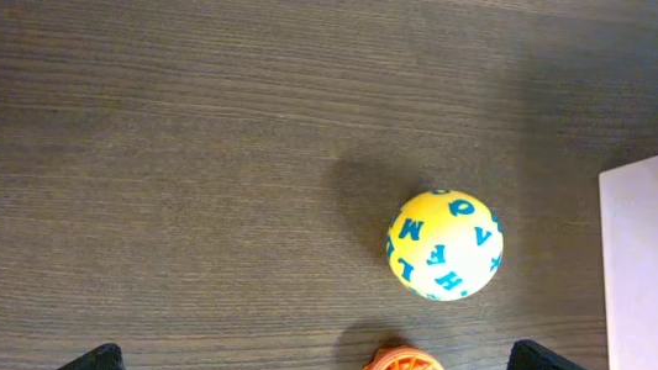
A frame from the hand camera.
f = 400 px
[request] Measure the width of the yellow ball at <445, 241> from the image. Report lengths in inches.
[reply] 2.5
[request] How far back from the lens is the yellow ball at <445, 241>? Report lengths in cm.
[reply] 21.1
